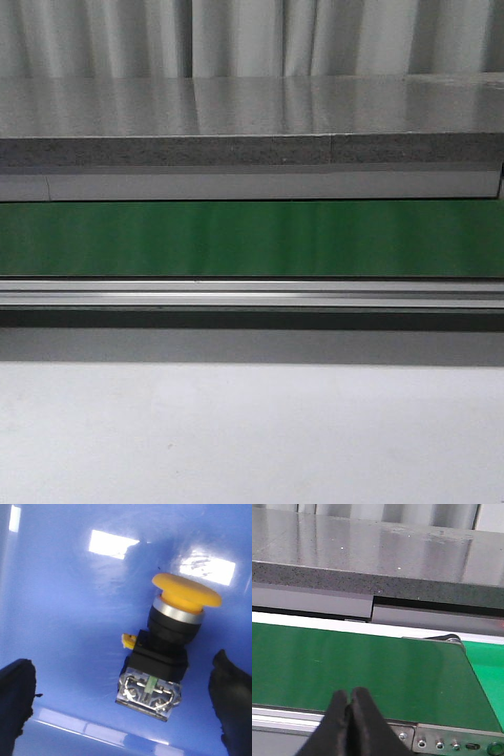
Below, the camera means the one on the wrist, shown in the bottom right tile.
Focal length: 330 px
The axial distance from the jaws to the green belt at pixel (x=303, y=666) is 204 mm.
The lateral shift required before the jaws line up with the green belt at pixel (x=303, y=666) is 50 mm to the left.
